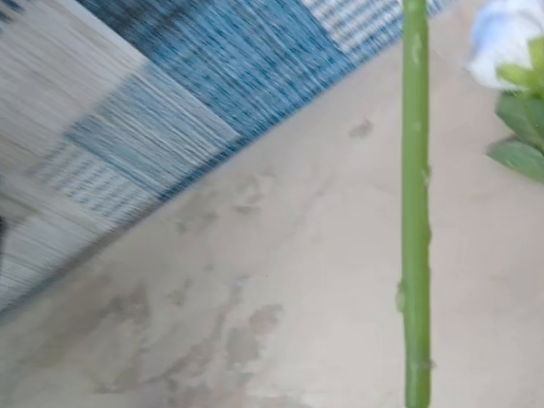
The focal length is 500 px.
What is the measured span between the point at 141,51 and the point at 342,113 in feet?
0.604

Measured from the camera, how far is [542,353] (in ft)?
0.787

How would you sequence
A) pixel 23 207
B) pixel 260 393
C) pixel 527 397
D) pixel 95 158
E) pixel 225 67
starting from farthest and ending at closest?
pixel 23 207 > pixel 95 158 > pixel 225 67 > pixel 260 393 > pixel 527 397

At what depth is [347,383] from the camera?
0.324 m

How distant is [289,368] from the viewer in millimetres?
365

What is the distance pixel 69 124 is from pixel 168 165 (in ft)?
0.308

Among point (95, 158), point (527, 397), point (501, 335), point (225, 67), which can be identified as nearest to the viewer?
point (527, 397)

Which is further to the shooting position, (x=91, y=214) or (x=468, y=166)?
(x=91, y=214)

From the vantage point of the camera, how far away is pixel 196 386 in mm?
427

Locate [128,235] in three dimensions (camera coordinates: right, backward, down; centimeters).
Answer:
(-14.4, -61.3, 3.4)

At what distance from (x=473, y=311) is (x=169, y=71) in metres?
0.355

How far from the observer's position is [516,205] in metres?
0.288

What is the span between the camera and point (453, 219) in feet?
1.041

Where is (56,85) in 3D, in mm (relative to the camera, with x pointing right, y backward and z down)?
(-180, -528, -98)

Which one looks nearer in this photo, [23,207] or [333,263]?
[333,263]

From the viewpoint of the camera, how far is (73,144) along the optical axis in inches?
22.80

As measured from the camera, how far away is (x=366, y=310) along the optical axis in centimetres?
33.9

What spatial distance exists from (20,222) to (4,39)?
0.228m

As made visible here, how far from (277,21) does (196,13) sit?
6.7 centimetres

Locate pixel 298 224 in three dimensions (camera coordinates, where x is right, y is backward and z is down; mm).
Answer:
(26, -426, 16)

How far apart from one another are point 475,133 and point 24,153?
45.2 cm

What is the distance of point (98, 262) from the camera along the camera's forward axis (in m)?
0.631

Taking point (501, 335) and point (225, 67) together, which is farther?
point (225, 67)
